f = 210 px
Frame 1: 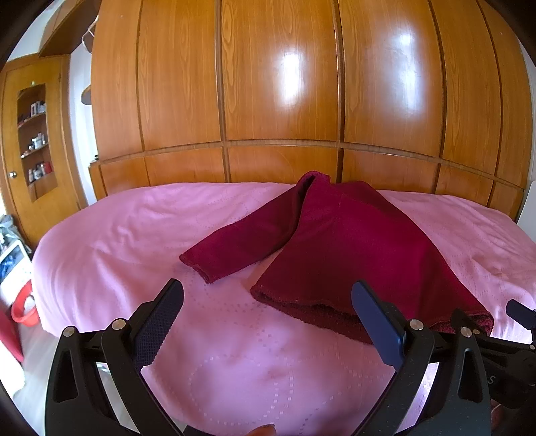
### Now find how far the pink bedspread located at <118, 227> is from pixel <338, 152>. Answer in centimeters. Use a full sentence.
The actual distance between pixel <338, 152> and the pink bedspread located at <118, 227> is close to 69.8 centimeters.

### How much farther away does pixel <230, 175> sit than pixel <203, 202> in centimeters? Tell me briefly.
The range offset of pixel <230, 175> beyond pixel <203, 202> is 15.7 centimeters.

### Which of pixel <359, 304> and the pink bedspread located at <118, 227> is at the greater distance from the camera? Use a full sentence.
Between pixel <359, 304> and the pink bedspread located at <118, 227>, the greater distance from the camera belongs to the pink bedspread located at <118, 227>.

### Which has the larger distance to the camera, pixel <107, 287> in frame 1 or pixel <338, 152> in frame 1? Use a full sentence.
Of pixel <107, 287> in frame 1 and pixel <338, 152> in frame 1, the more distant from the viewpoint is pixel <338, 152> in frame 1.

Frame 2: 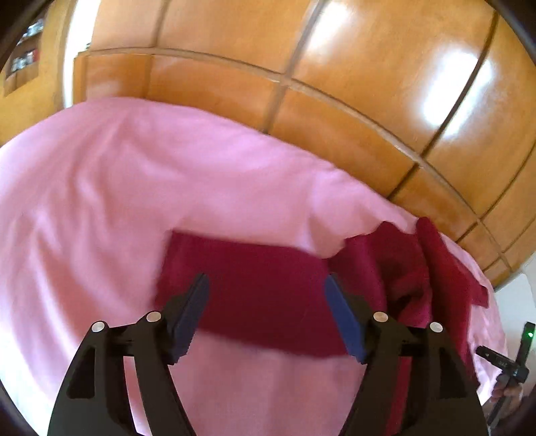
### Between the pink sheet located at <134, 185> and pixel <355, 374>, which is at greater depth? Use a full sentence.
Checking the pink sheet located at <134, 185> against pixel <355, 374>, the farther from the camera turns out to be the pink sheet located at <134, 185>.

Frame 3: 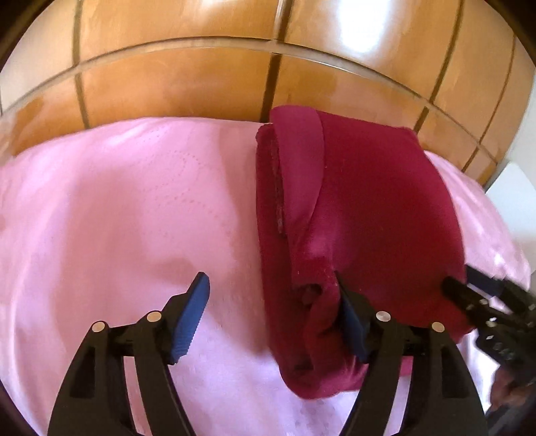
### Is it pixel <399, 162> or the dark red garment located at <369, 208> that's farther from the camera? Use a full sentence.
Given pixel <399, 162> and the dark red garment located at <369, 208>, the farther one from the lens is pixel <399, 162>.

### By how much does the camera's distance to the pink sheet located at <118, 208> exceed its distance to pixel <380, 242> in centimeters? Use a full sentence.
Relative to the camera, the pink sheet located at <118, 208> is deeper than pixel <380, 242> by 4.3 centimeters.

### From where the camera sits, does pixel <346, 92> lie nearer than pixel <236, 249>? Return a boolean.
false

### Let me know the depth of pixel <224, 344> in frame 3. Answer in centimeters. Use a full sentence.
Measured from the camera, pixel <224, 344> in frame 3 is 10.4 centimeters away.

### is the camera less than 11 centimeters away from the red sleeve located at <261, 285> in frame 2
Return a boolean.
false

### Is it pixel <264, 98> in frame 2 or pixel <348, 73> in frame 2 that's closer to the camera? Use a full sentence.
Comparing pixel <264, 98> in frame 2 with pixel <348, 73> in frame 2, the nearer to the camera is pixel <348, 73> in frame 2.

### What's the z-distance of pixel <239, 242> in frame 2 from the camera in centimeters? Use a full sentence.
The distance from the camera to pixel <239, 242> in frame 2 is 23.3 centimeters.

